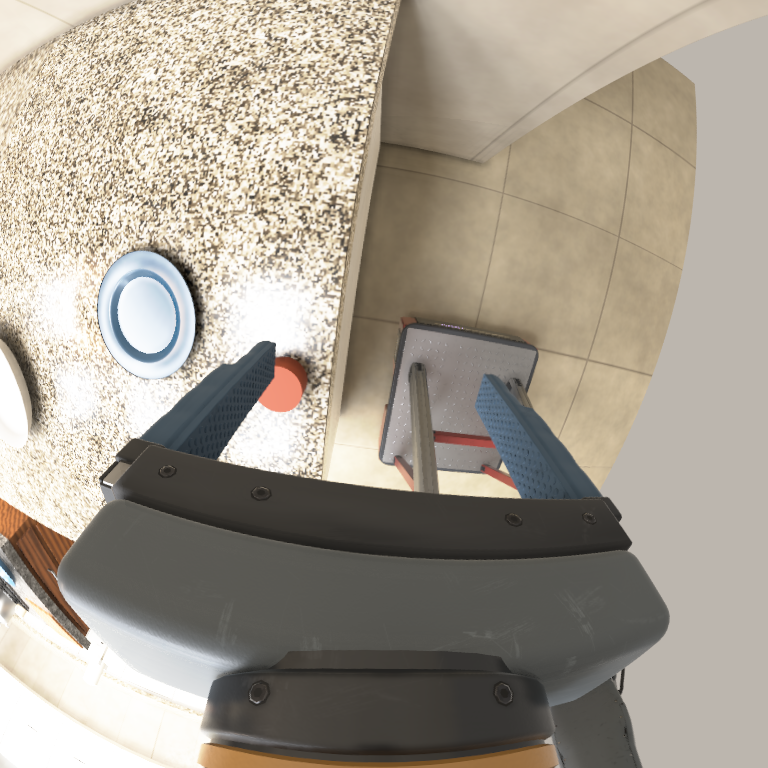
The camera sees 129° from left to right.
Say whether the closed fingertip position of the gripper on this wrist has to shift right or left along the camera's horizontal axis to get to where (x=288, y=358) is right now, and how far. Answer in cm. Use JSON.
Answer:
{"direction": "left", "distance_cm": 11.5}

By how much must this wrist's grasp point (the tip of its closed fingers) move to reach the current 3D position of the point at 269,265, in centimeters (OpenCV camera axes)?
(-13.1, -13.4, 16.1)

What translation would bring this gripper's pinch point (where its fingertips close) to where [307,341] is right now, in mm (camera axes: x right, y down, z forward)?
(-90, -46, 199)

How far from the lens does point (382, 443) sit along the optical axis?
1335 mm

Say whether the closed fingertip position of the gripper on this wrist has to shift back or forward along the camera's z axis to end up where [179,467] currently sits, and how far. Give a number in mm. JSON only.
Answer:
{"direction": "back", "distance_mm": 139}

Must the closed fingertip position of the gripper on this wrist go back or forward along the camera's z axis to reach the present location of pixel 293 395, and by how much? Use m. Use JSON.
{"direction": "forward", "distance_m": 0.187}

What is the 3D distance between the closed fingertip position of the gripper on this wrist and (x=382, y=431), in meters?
1.176

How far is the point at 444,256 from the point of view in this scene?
4.065 ft

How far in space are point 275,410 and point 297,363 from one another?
6.4cm

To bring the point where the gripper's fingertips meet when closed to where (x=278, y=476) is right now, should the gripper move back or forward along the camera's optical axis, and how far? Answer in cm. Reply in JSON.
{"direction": "back", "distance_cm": 13.3}

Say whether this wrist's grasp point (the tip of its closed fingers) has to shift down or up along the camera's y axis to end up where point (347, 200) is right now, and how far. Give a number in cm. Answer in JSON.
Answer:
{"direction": "up", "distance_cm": 20.0}

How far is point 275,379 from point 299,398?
36 mm

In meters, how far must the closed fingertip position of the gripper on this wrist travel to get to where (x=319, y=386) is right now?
0.236

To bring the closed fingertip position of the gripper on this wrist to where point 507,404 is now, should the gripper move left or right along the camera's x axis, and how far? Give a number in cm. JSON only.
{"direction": "right", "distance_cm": 6.7}

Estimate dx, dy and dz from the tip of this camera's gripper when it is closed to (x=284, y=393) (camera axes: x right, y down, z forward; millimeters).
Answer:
(-115, 17, 186)

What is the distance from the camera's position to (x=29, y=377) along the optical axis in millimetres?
410

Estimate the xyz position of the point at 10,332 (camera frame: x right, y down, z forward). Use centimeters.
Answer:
(-72.9, -10.1, 37.2)

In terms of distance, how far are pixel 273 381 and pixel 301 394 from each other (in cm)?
3.7

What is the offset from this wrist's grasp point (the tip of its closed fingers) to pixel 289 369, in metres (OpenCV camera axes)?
(-0.106, -0.011, 0.177)

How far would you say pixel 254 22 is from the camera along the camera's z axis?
233 mm
